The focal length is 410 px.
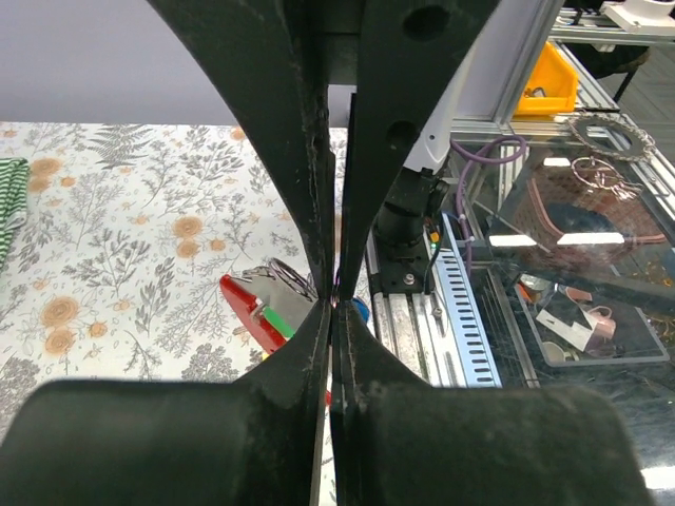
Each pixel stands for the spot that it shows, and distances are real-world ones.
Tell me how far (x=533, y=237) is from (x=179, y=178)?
0.542m

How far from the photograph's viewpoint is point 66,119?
73.6cm

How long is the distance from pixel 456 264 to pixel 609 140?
1.597ft

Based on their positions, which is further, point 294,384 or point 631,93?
point 631,93

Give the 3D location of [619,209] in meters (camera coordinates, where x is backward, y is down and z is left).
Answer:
(-0.665, -0.081, -0.458)

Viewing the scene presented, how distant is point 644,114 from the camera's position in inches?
107.53

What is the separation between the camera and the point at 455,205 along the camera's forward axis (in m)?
0.637

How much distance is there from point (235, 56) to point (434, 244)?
1.752ft

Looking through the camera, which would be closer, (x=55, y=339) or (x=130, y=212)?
(x=55, y=339)

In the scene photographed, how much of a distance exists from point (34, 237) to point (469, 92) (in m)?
0.742

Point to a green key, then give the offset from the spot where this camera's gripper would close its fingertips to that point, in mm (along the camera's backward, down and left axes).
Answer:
(280, 322), offset (-9, 6, 19)

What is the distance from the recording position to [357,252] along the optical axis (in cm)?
13.1

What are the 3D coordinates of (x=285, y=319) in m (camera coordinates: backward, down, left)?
(-0.156, 0.023, 0.021)

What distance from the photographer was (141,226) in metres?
0.561

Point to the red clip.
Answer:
(245, 308)

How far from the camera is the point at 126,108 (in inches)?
28.73

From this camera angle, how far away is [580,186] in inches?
27.35

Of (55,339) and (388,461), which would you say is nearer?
(388,461)

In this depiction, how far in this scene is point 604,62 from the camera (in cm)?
122.2
